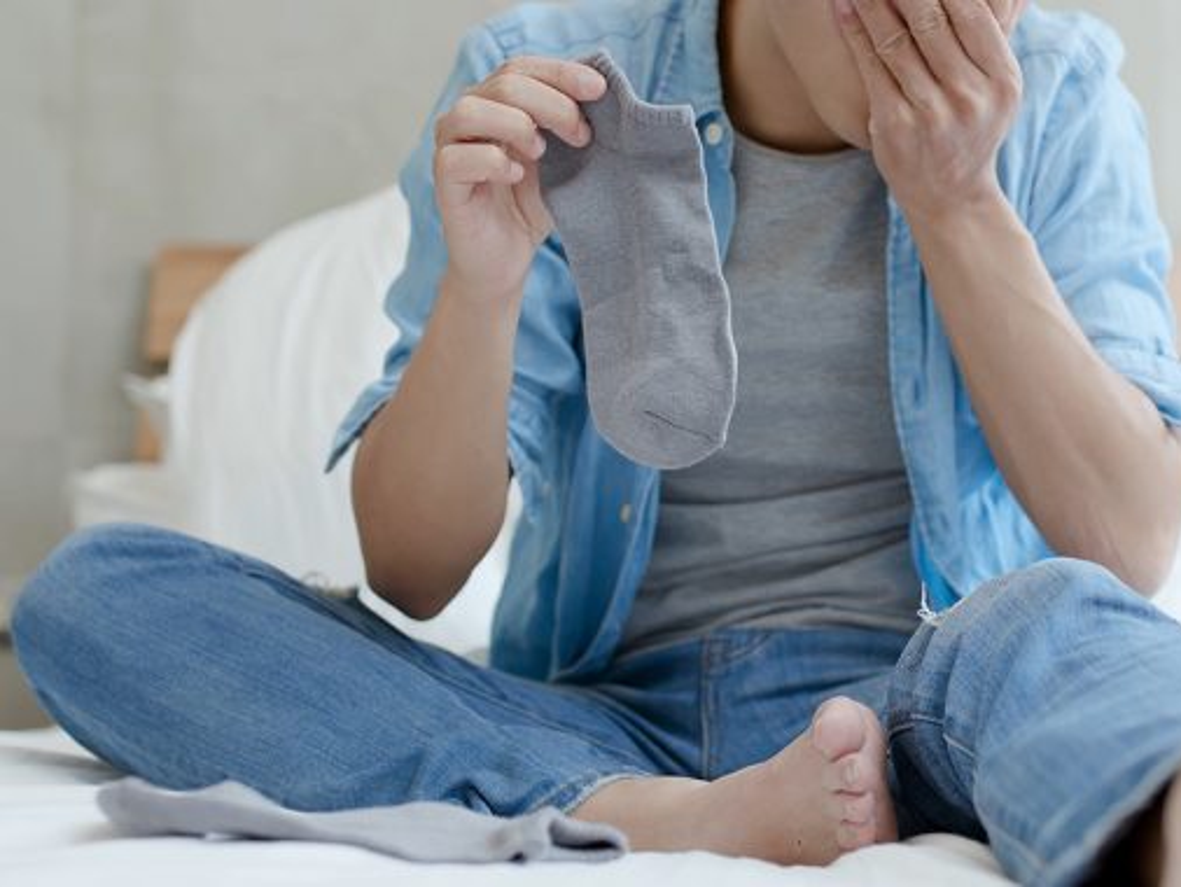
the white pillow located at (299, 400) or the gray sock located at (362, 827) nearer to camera gray sock
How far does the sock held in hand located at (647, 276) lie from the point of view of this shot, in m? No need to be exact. 1.6
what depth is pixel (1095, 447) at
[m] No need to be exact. 1.6
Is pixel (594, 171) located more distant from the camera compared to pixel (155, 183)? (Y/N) N
